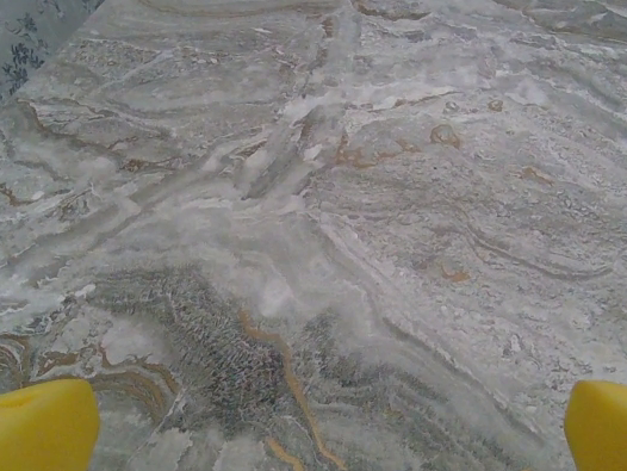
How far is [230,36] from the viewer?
27.3cm

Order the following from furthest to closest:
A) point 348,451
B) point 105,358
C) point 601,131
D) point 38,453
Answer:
point 601,131
point 105,358
point 348,451
point 38,453

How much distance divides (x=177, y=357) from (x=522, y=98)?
0.193 metres

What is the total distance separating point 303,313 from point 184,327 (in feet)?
0.137

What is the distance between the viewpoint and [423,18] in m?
0.272

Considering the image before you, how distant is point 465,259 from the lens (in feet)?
0.563

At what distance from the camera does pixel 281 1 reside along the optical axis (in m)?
0.295

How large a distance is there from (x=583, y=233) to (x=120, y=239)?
7.07 inches

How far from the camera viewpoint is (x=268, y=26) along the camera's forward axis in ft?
0.908

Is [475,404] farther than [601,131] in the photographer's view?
No

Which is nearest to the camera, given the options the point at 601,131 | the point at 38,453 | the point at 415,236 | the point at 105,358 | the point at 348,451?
the point at 38,453

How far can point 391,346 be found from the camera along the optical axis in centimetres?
15.3

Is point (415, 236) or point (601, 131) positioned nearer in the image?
point (415, 236)

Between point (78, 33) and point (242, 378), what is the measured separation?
0.252 meters

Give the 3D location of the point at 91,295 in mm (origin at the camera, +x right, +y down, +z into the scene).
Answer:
(-82, 22, 173)

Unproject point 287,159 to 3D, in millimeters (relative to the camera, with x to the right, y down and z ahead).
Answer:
(-11, -34, 208)

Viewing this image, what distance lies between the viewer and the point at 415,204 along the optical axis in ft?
0.618

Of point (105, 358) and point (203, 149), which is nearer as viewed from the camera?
point (105, 358)

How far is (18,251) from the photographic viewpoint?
0.187m

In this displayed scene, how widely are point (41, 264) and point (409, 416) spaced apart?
0.149 m

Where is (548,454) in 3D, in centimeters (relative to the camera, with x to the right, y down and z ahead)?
(6.6, 6.2, 13.1)

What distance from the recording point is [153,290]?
172 millimetres

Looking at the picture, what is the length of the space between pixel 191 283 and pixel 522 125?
0.528ft
